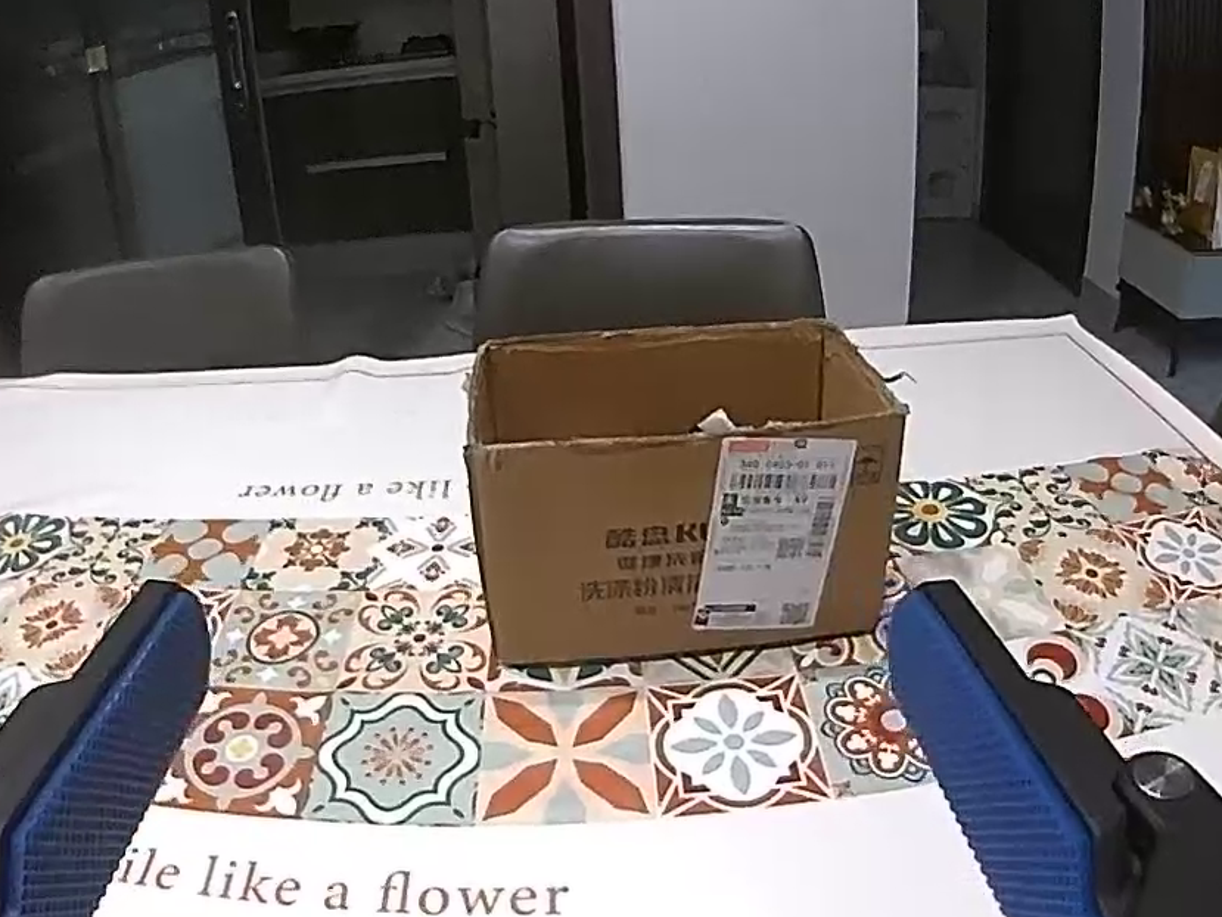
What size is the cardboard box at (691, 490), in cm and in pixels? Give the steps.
True size ≈ 23.0 cm
Endpoints: (472, 505), (898, 477)
Size in the image = √((898 − 472)² + (505 − 477)²) = 427 px
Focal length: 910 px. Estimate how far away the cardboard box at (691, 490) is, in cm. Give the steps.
Depth = focal length × true size / size in the image = 910 × 23.0 / 427 = 49.0 cm
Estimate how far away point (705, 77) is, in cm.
161.2
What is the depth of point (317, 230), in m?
3.733
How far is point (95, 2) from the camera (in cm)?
167.0
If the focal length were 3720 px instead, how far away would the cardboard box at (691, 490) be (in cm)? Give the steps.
Depth = focal length × true size / size in the image = 3720 × 23.0 / 427 = 200.4 cm
